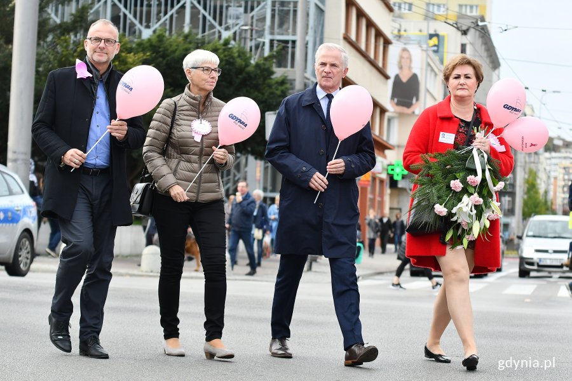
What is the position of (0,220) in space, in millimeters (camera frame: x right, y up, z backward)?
(-3866, -401, -13656)

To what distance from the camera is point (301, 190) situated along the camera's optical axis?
23.1 ft

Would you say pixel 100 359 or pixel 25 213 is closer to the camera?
pixel 100 359

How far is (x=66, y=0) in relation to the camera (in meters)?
28.0

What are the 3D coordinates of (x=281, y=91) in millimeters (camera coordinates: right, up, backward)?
(-151, 3159, -31984)

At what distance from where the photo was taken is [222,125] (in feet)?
22.7

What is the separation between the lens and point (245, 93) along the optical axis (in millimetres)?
31422

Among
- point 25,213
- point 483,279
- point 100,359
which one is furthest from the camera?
point 483,279

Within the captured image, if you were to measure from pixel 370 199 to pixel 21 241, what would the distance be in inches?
1552

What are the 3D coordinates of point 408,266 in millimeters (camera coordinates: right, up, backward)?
(3279, -2035, -26984)

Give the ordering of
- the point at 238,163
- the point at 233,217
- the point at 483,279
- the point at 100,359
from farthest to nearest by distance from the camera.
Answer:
the point at 238,163 → the point at 483,279 → the point at 233,217 → the point at 100,359

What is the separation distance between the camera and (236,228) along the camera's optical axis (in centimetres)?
2052

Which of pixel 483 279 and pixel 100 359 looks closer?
pixel 100 359

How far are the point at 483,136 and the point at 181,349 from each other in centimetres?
255

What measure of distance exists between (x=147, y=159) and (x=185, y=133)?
31cm

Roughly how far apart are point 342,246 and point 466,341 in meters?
1.04

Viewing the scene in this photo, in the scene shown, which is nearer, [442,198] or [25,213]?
[442,198]

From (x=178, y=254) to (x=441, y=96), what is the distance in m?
71.1

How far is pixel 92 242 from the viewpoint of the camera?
6.64m

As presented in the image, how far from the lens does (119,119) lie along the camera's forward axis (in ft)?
22.2

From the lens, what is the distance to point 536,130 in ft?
23.7

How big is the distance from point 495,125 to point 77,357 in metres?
3.26

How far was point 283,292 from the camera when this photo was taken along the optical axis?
23.4ft
